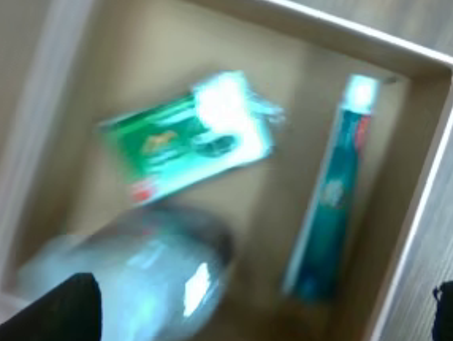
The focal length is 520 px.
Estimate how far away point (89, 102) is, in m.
0.29
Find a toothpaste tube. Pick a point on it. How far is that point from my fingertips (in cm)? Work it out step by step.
Where the fingertips would meet: pixel (266, 298), depth ≈ 9.5 cm
Toothpaste tube: pixel (317, 257), depth ≈ 33.6 cm
Ahead = object depth - fingertip depth = 33.6 - 9.5 = 24.1 cm
Right of the fingertips ≈ 3.1 cm
Down from the fingertips ≈ 5.9 cm
Total distance = √(ahead² + right² + down²) = √(24.1² + 3.1² + 5.9²) = 25.0 cm
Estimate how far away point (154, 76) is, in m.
0.35
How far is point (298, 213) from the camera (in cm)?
34.7
